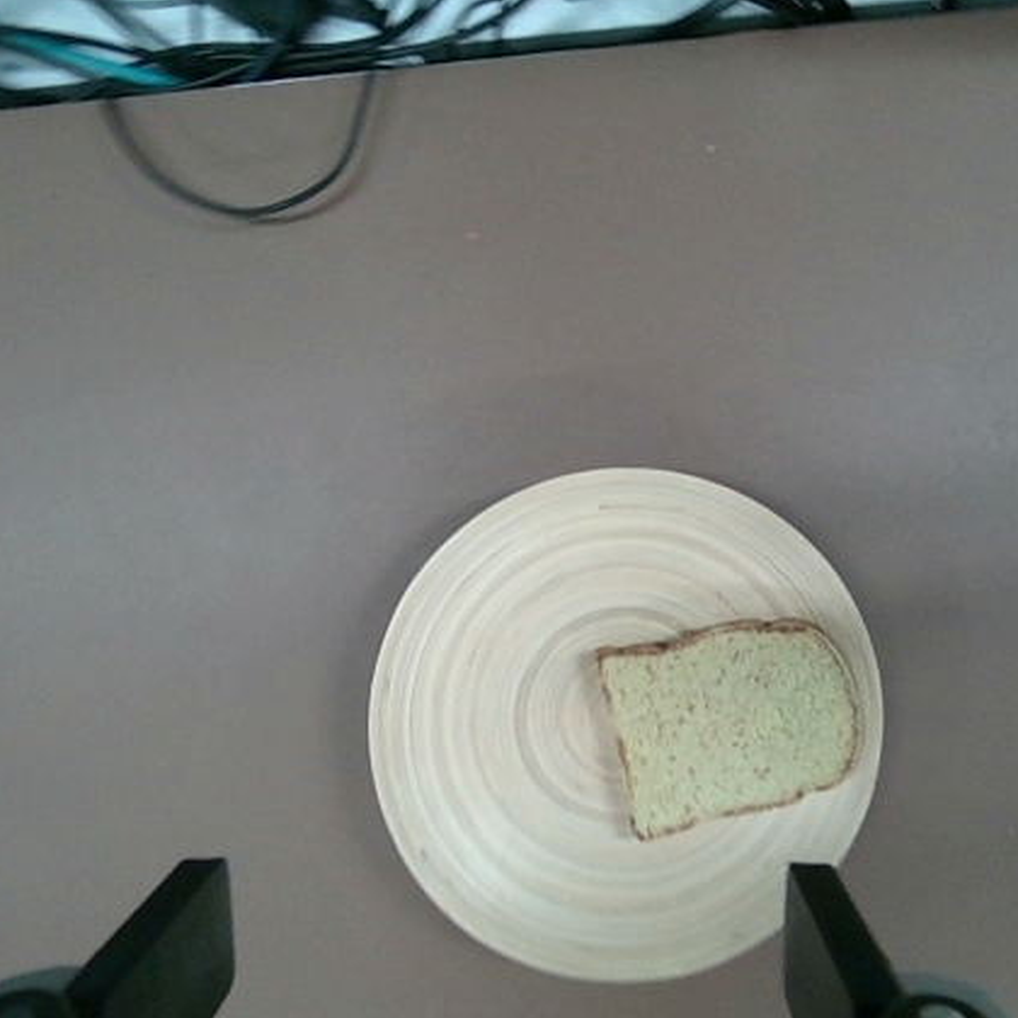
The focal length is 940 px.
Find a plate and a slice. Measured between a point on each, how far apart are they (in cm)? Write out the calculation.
Plate: at (498, 771), depth ≈ 56.8 cm
Slice: at (735, 716), depth ≈ 55.3 cm
Offset in the image plane ≈ 14.5 cm
Depth offset = 56.8 − 55.3 = 1.5 cm
Total distance = √(offset in the image plane² + depth offset²) = √(14.5² + 1.5²) = 14.6 cm
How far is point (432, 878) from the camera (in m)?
0.558
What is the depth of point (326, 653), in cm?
57.9
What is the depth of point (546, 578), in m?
0.560
